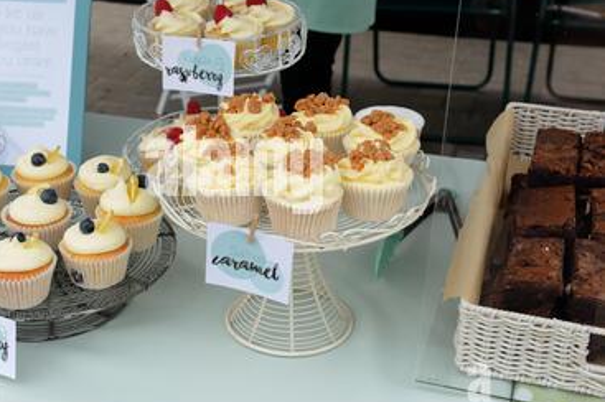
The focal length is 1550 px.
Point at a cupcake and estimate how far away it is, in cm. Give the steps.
Position in the image: (304, 195)
Edges: (292, 238), (317, 150)
Apparent size = sqrt((317 - 292)**2 + (238 - 150)**2) = 91 px
Actual size ~ 8.1 cm
Distance from the camera = focal length * actual size / apparent size = 1550 * 8.1 / 91 = 138.0 cm
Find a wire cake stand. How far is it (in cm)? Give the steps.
Position in the image: (309, 280)
Edges: (127, 158), (348, 307)
Apparent size = sqrt((348 - 127)**2 + (307 - 158)**2) = 267 px
Actual size ~ 25.0 cm
Distance from the camera = focal length * actual size / apparent size = 1550 * 25.0 / 267 = 145.1 cm
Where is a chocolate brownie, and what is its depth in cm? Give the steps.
Position in the image: (529, 277)
Edges: (511, 310), (554, 239)
Apparent size = sqrt((554 - 511)**2 + (310 - 239)**2) = 83 px
Actual size ~ 7.4 cm
Distance from the camera = focal length * actual size / apparent size = 1550 * 7.4 / 83 = 138.2 cm
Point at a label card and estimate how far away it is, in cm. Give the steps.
Position in the image: (249, 262)
Edges: (206, 243), (290, 280)
Apparent size = sqrt((290 - 206)**2 + (280 - 243)**2) = 92 px
Actual size ~ 8.1 cm
Distance from the camera = focal length * actual size / apparent size = 1550 * 8.1 / 92 = 136.5 cm
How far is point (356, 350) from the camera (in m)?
1.439
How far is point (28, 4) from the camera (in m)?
1.729
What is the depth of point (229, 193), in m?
1.384
